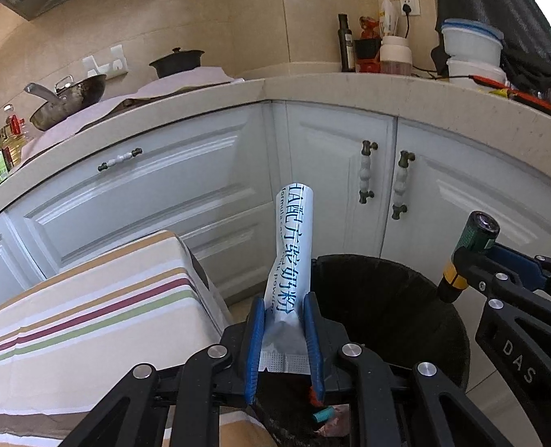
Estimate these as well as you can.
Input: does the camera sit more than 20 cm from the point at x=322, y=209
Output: yes
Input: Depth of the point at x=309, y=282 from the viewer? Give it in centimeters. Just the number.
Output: 12.0
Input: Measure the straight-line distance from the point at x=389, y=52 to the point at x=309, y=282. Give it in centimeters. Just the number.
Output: 80.2
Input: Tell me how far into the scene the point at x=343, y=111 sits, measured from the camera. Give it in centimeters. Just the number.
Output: 42.0
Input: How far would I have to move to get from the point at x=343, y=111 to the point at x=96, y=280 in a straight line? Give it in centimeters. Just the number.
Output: 48.7
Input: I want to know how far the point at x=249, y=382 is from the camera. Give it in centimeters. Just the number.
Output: 6.5
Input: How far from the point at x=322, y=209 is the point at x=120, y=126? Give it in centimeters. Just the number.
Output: 53.0
